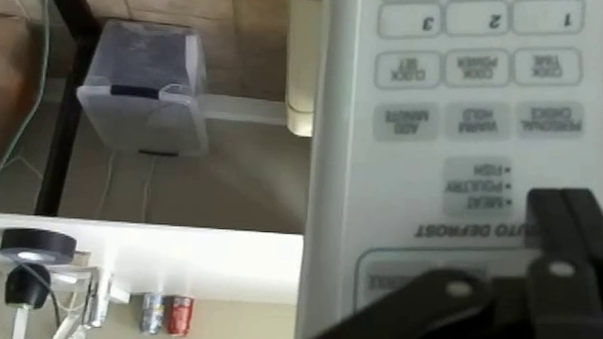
the spot at pixel (180, 301) distance from viewpoint (metres) = 2.4
farther from viewpoint the spot at pixel (141, 158) vs the auto defrost label seen at (464, 231) = spot at pixel (141, 158)
the control panel seen at (478, 95) depth value (metres) = 0.2
